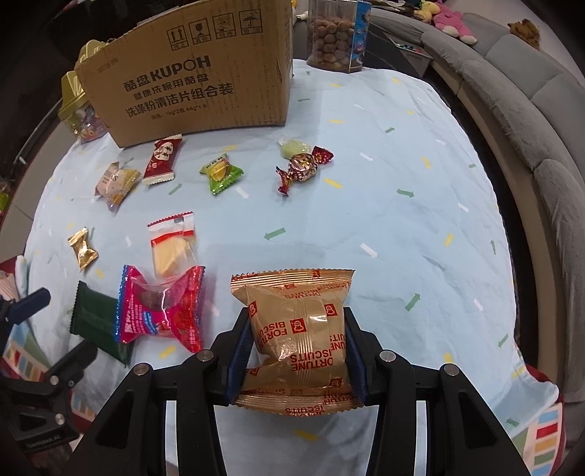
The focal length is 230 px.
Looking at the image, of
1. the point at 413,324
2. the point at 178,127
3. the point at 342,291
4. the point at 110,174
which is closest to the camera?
the point at 342,291

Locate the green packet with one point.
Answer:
[95,319]

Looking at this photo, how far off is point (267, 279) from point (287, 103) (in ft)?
0.635

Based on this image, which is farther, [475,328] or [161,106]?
[161,106]

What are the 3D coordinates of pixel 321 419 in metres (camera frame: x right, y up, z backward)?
(0.016, -0.107, -0.114)

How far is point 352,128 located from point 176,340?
0.834 feet

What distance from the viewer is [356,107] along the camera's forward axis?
227mm

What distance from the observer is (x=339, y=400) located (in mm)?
74

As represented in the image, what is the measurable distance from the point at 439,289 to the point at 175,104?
296 mm

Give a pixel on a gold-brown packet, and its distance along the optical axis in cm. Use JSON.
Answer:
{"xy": [297, 326], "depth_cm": 8.9}

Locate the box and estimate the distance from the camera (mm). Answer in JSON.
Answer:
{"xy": [193, 74], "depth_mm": 141}

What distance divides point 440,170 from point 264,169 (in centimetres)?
17.9

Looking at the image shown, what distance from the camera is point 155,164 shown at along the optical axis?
0.179 metres

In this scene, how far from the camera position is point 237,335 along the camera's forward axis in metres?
0.087

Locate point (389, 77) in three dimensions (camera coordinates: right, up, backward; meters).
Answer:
(0.154, 0.288, -0.266)

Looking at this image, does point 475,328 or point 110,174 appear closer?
point 475,328

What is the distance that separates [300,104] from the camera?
9.03 inches

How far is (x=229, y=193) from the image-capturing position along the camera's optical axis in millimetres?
180

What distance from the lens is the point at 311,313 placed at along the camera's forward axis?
94mm

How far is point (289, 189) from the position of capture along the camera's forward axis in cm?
17.7
